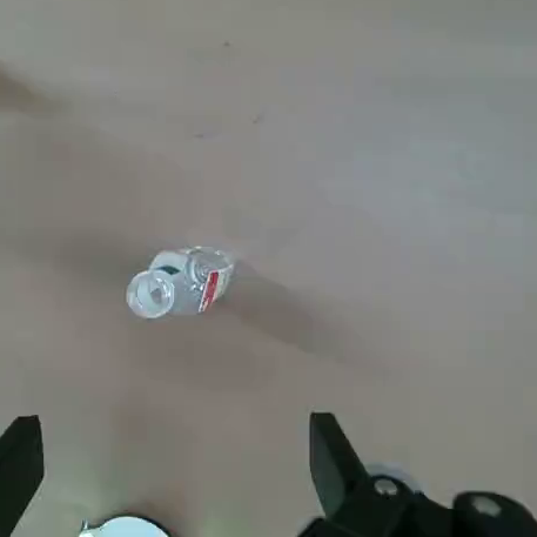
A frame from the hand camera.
Operator: Is the drink at (176, 283) right of the gripper or left of it?
Robot: left
Operator: How far from the camera would you say the drink at (176, 283) is?
Robot: 40.8 cm
